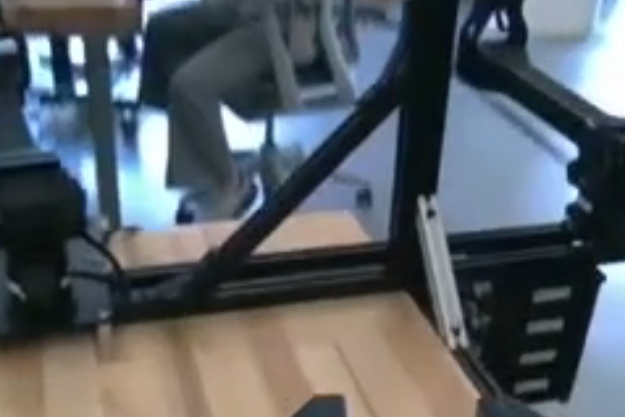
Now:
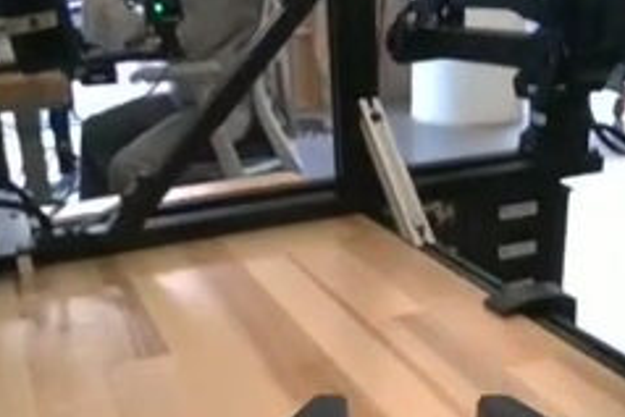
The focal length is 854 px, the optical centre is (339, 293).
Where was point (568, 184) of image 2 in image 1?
[603, 272]
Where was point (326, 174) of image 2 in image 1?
[380, 237]
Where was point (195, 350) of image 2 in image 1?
out of view
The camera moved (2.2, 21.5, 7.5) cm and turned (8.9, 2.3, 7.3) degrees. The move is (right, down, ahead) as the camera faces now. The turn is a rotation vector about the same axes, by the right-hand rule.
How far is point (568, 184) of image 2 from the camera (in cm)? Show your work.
Same point in image 1: (603, 272)
Lens distortion: small
Corrected for the turn = (603, 272) rotated by (-8.9, -2.3, -7.3) degrees = (571, 373)
Shift in y = 373 − 184 = 189 px
Pixels from centre = 373 − 293 = 80 px
Depth = (focal length × move down − pixels from centre × move ahead) / shift = (854 × 21.5 − 80 × 7.5) / 189 = (18361 − 600) / 189 = 17761 / 189 = 94.0 cm
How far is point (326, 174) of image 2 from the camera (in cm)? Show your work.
Same point in image 1: (380, 237)
Lens distortion: small
Corrected for the turn = (380, 237) rotated by (-8.9, -2.3, -7.3) degrees = (347, 367)
Shift in y = 367 − 174 = 193 px
Pixels from centre = 367 − 293 = 74 px
Depth = (focal length × move down − pixels from centre × move ahead) / shift = (854 × 21.5 − 74 × 7.5) / 193 = (18361 − 555) / 193 = 17806 / 193 = 92.3 cm
